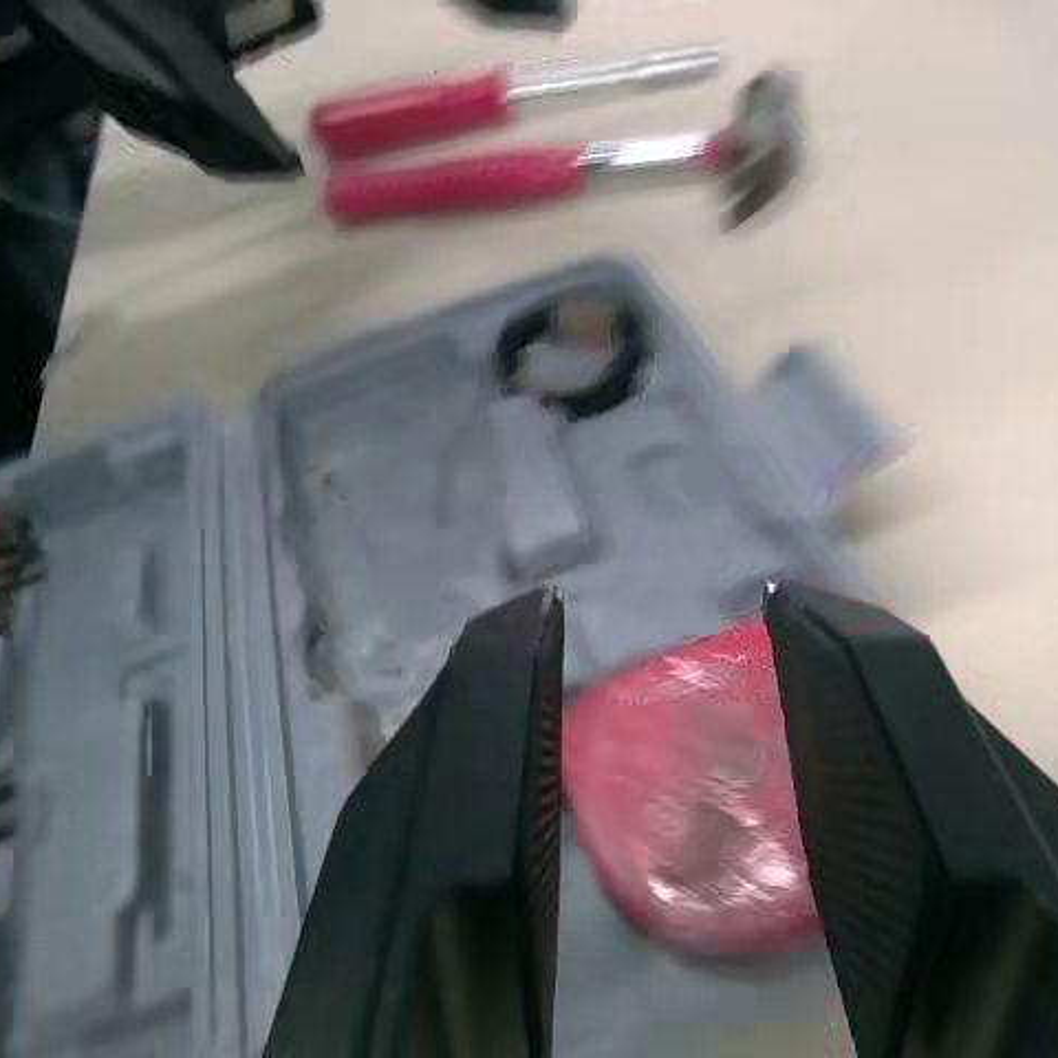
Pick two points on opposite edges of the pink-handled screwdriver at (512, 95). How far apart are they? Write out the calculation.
Real span ≈ 17.5 cm
Edges: (313, 134), (718, 56)
Span in the image = √((718 − 313)² + (134 − 56)²) = 412 px
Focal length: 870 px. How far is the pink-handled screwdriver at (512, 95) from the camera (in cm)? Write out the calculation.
Distance from the camera = focal length × real span / span in the image = 870 × 17.5 / 412 = 37.0 cm
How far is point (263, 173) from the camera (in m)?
0.17
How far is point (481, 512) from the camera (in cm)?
21.9
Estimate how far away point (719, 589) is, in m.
0.19
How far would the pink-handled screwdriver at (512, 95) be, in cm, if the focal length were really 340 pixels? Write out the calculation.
Distance from the camera = focal length × real span / span in the image = 340 × 17.5 / 412 = 14.4 cm
